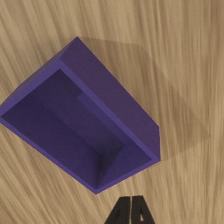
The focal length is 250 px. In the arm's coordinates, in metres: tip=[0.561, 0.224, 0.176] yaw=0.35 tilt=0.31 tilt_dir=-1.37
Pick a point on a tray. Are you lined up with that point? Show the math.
Tray: pixel (80, 121)
Where the gripper would land: (139, 97)
Offset right in the picture ~ -0.051 m
Offset up in the picture ~ -0.020 m
Picture right, in the arm's axes = (cos(yaw), sin(yaw)) = (cos(0.35), sin(0.35)) = (0.939, 0.343)
Picture up, in the arm's axes = (-sin(yaw), cos(yaw)) = (-0.343, 0.939)
Move = offset right * picture right + offset up * picture up = -0.051 * (0.939, 0.343) + (-0.020) * (-0.343, 0.939) = (-0.041, -0.036) m
New position = tip + move = (0.561, 0.224) + (-0.041, -0.036) = (0.520, 0.188) m
Distance to move = sqrt((-0.041)**2 + (-0.036)**2) = 0.055 m
Lined up (within 0.02 m)? 0.055 >= 0.02, so no
